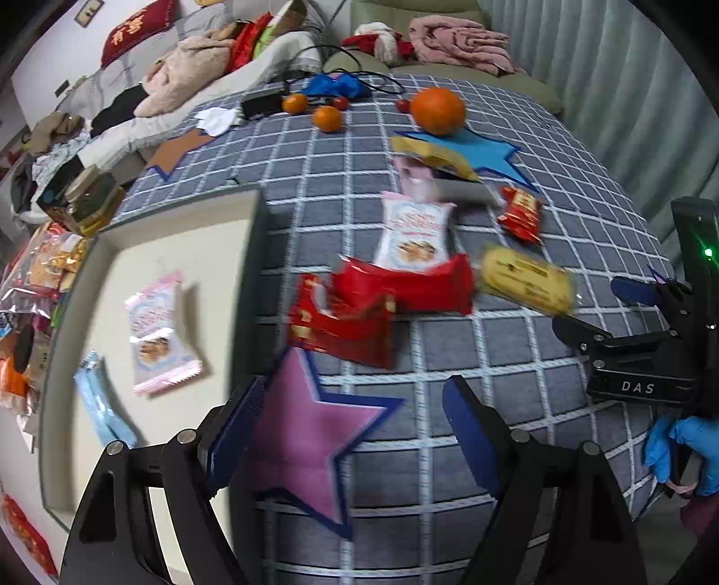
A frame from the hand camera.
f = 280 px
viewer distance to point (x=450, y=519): 109 millimetres
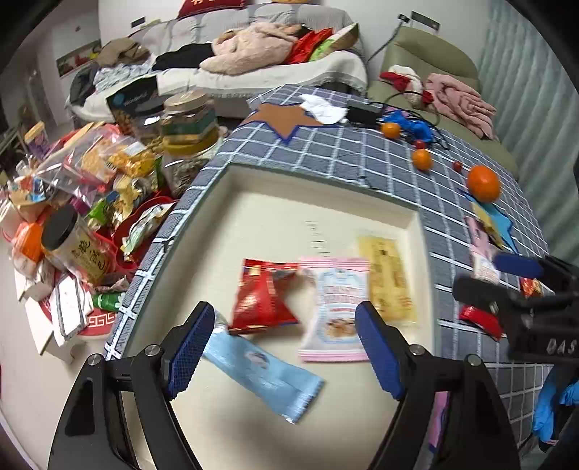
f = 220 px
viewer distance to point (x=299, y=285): 175 millimetres
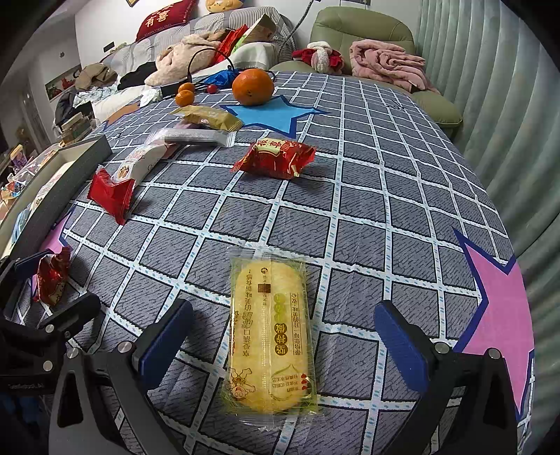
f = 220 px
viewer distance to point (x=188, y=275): 121 millimetres
